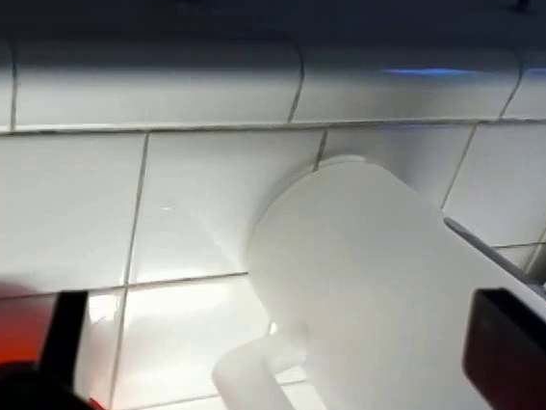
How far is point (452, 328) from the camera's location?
338 mm

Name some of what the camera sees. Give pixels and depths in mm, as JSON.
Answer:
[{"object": "jar", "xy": [366, 282], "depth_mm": 375}]

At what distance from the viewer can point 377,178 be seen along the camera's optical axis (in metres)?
0.430

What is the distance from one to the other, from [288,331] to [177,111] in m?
0.133

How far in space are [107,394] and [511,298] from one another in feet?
1.177

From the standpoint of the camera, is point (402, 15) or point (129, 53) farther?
point (402, 15)

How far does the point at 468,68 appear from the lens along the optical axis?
457 millimetres

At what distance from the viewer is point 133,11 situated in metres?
0.435

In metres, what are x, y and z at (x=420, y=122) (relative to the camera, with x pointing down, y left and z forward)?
(-0.051, -0.088, 0.459)

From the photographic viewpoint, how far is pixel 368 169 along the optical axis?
0.439 metres

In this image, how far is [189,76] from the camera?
36.6cm

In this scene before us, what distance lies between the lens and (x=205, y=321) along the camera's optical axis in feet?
1.531

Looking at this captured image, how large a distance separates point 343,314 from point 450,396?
0.073m

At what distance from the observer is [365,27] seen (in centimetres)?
47.2

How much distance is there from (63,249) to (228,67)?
5.34 inches

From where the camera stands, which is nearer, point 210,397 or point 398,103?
point 398,103

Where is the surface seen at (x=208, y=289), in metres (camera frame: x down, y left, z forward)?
(0.054, 0.042, 0.451)

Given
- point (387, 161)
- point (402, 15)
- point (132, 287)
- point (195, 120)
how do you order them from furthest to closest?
point (402, 15) → point (387, 161) → point (132, 287) → point (195, 120)
